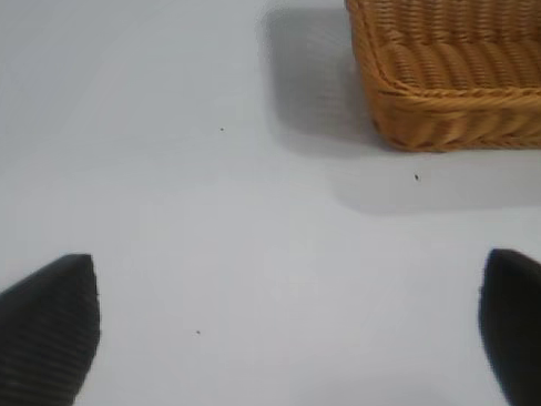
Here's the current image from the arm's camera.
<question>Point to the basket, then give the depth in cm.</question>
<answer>(489,121), 42.6 cm</answer>
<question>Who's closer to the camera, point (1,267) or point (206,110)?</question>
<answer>Point (1,267)</answer>
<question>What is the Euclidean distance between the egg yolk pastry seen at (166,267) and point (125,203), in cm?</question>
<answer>I can't spot any egg yolk pastry.</answer>
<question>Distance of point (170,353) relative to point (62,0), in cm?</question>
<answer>39.7 cm</answer>
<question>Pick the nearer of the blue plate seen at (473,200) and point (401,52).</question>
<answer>I can't tell, because I don't see any blue plate.</answer>
